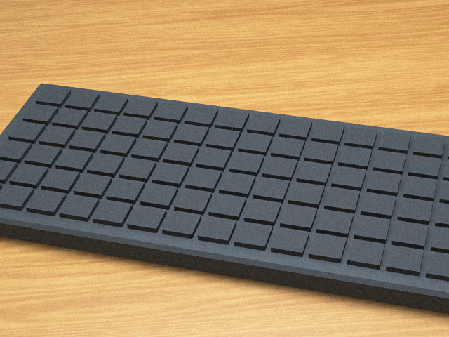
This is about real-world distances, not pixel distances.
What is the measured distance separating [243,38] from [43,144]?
0.183m

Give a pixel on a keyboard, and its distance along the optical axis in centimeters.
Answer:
(231,193), 52.8 centimeters

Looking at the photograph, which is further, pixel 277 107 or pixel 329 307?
pixel 277 107

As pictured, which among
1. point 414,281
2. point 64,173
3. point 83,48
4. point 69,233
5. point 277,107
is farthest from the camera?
point 83,48

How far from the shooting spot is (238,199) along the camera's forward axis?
52.2 cm

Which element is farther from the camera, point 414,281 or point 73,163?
point 73,163

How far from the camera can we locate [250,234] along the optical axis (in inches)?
19.66

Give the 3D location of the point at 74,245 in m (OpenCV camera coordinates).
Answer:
(-0.078, 0.040, 0.517)

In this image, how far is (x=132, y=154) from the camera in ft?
1.829

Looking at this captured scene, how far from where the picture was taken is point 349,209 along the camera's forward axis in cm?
51.2

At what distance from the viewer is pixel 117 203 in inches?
20.61

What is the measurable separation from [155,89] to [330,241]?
0.197 m

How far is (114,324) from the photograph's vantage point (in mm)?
478

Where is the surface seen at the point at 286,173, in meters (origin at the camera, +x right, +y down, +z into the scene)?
(0.034, 0.002, 0.538)

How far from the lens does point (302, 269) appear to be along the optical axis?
483mm

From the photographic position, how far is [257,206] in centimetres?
51.7

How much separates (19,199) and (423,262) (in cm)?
21.3

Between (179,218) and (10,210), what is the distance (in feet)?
0.300
